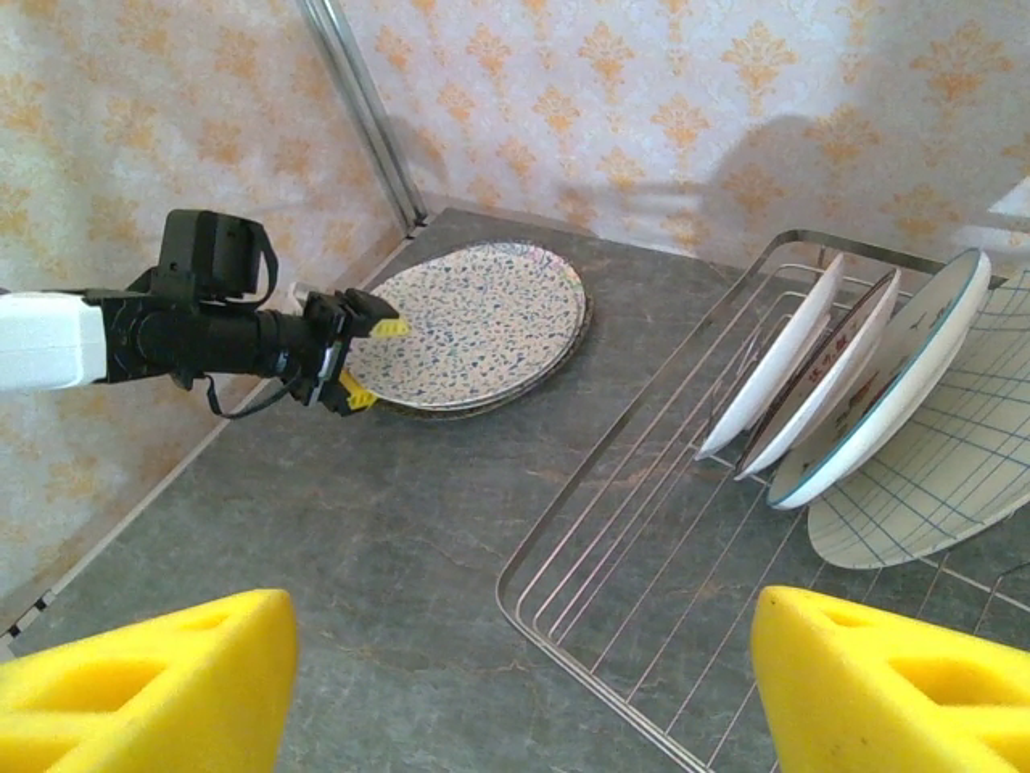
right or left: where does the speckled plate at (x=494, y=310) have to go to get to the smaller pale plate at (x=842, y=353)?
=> right
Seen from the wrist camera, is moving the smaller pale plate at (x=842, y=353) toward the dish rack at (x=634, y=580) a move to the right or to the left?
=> left
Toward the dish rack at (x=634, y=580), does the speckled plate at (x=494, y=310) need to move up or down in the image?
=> down
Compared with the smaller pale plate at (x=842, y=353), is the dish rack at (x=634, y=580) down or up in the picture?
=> down
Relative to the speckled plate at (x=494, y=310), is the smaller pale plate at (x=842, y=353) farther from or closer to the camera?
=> closer
